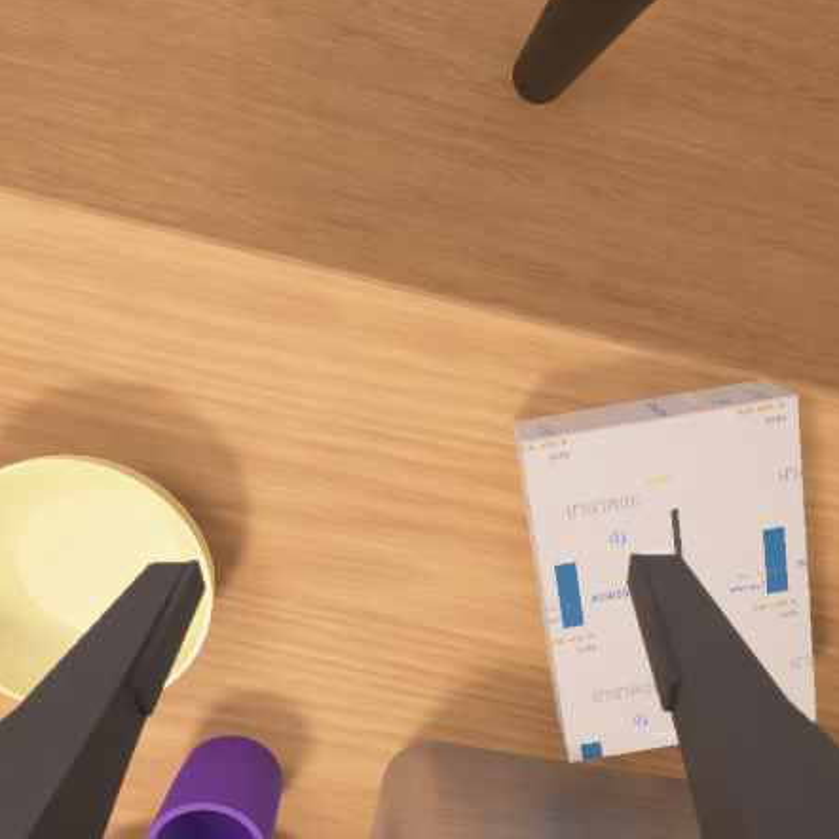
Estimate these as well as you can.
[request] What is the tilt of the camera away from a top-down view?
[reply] 16°.
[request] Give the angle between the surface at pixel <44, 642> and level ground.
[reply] 38°.
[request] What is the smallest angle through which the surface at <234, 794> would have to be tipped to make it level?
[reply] 90°.
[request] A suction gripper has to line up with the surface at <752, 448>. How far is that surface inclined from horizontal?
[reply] 0°.
